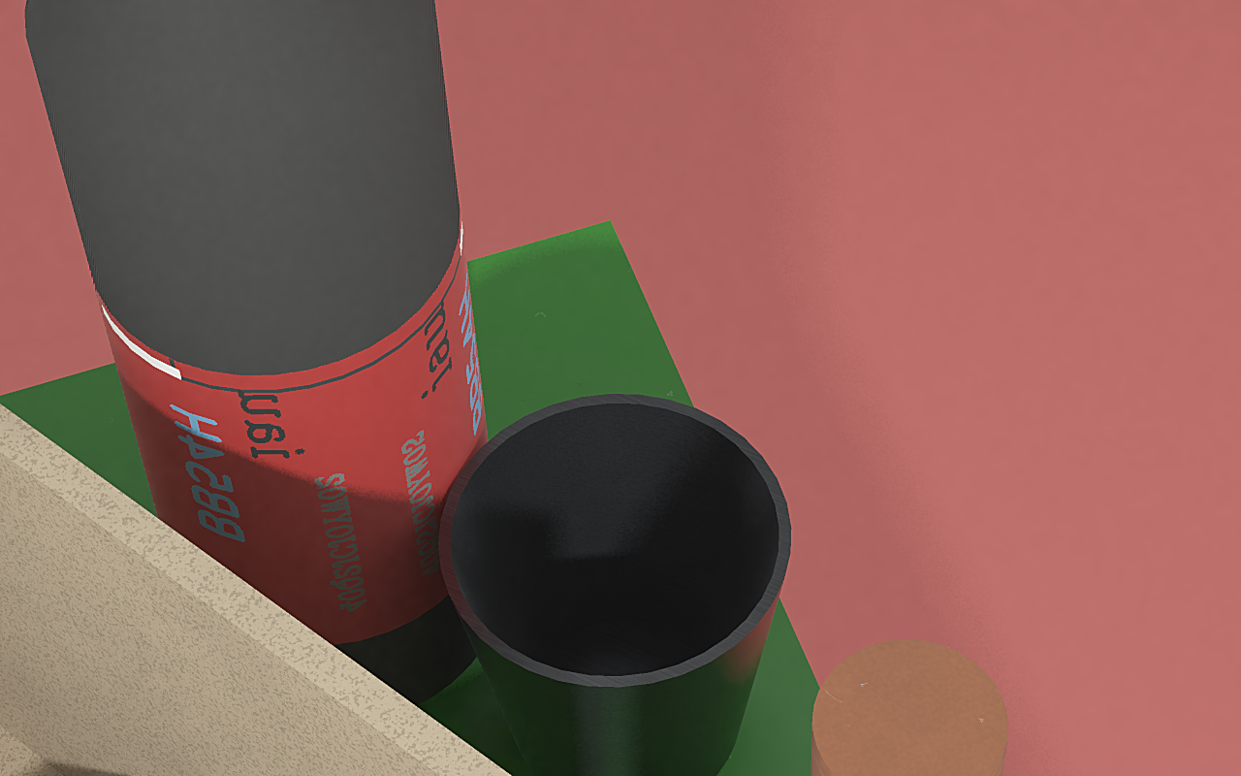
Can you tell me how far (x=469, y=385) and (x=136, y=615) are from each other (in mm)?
115

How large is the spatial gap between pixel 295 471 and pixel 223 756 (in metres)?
0.07

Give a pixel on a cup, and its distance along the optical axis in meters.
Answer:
(618,582), 0.831 meters

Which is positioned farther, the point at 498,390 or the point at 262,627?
the point at 498,390

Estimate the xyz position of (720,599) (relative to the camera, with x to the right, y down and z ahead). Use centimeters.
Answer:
(2.6, 5.6, 81.6)

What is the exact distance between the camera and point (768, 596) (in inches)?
29.47

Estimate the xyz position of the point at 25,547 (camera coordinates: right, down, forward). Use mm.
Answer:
(-136, 36, 710)

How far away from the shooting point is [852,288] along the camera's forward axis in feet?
6.46

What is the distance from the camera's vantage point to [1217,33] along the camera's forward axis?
2.09 metres

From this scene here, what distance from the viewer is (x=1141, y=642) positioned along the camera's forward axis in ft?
5.92

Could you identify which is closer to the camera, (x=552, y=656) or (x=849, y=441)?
(x=552, y=656)

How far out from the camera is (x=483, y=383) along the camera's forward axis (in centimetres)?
89.7

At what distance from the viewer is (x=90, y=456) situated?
88.6cm

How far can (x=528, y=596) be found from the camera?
0.82 metres

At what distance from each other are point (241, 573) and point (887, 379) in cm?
117.7

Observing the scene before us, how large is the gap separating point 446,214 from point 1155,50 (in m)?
1.44

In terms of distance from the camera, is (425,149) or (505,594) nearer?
(425,149)

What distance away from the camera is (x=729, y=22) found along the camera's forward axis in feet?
6.92
